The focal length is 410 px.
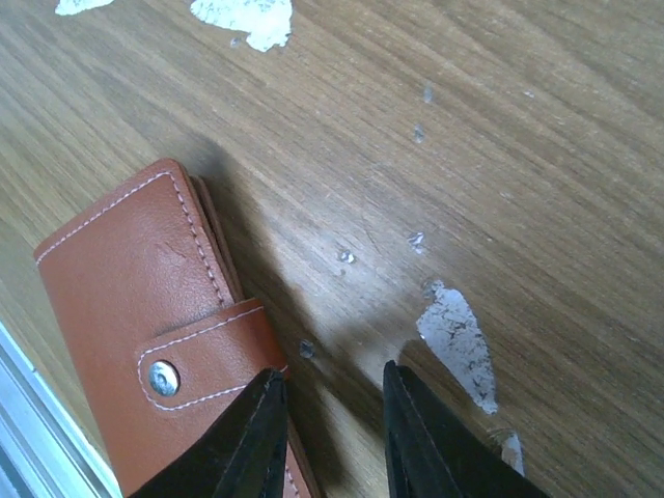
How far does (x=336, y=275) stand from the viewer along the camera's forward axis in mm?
101

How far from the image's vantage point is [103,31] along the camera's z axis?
0.424 feet

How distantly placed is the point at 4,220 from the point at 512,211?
0.200 meters

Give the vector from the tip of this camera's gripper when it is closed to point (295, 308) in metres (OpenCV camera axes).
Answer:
(-0.011, -0.018, 0.012)

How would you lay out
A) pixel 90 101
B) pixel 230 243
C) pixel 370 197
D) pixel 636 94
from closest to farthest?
pixel 636 94
pixel 370 197
pixel 230 243
pixel 90 101

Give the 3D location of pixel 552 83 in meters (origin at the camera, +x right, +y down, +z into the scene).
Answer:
(0.041, -0.031, 0.075)

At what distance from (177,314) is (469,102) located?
90mm

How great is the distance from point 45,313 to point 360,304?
0.476 ft

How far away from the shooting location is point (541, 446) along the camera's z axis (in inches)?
3.28

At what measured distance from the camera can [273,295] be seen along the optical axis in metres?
0.110

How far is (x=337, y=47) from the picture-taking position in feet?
0.305

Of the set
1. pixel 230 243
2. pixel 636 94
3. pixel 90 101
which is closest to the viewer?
pixel 636 94

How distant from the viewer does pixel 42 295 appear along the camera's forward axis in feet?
0.548

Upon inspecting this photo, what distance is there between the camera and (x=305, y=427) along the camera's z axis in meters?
0.111

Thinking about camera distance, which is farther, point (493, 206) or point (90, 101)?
point (90, 101)

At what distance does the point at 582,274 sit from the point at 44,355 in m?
0.200

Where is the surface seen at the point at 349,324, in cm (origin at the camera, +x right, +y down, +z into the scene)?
(0.4, 1.8, 10.1)

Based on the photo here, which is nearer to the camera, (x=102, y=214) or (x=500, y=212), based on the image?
(x=500, y=212)

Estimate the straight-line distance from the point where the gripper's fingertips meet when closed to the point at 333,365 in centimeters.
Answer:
0.9

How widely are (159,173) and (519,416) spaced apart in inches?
4.07

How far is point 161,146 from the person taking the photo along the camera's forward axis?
123 mm

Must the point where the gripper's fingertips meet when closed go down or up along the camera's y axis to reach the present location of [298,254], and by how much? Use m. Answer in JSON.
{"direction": "up", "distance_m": 0.032}

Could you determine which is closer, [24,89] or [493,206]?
[493,206]

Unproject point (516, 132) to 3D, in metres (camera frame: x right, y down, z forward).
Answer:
(0.035, -0.023, 0.078)

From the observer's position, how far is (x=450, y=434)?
0.063m

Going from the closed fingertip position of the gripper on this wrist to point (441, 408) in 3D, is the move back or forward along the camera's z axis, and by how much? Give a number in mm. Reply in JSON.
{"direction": "back", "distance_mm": 25}

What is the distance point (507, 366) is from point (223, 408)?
0.069 meters
